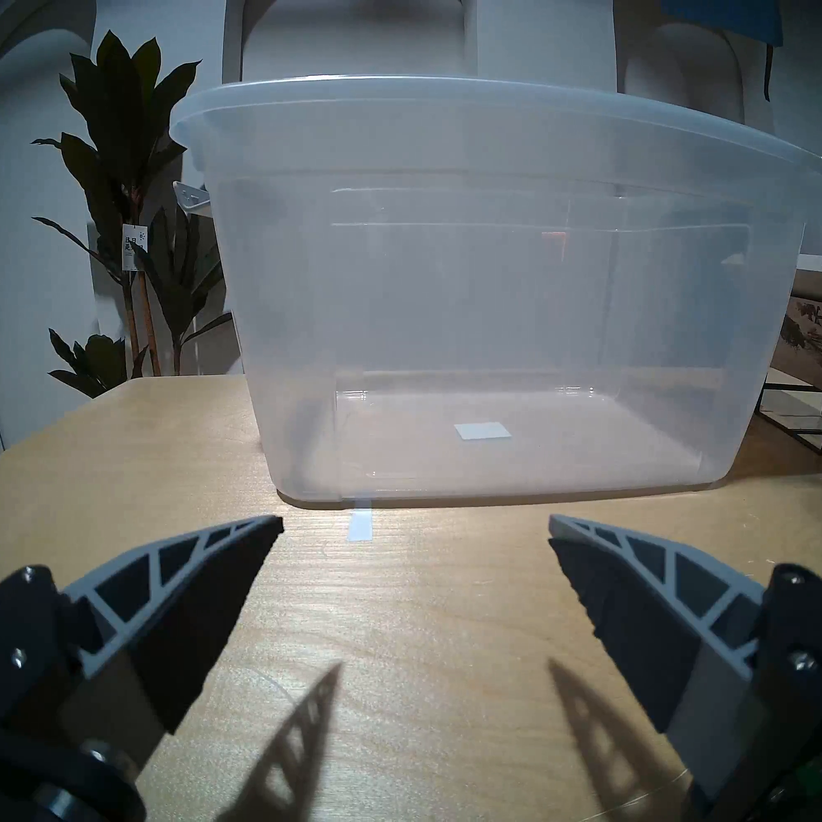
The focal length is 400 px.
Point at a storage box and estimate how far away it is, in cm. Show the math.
Position in the image: (548, 269)
Edge pixels: (498, 81), (508, 494)
Apparent size = √((508 - 498)² + (494 - 81)²) = 413 px
Actual size ≈ 22.9 cm
Distance from the camera = focal length · actual size / apparent size = 400 · 22.9 / 413 = 22.2 cm
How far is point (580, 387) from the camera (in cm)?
23.7
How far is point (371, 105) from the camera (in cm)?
16.2
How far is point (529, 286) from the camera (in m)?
0.210
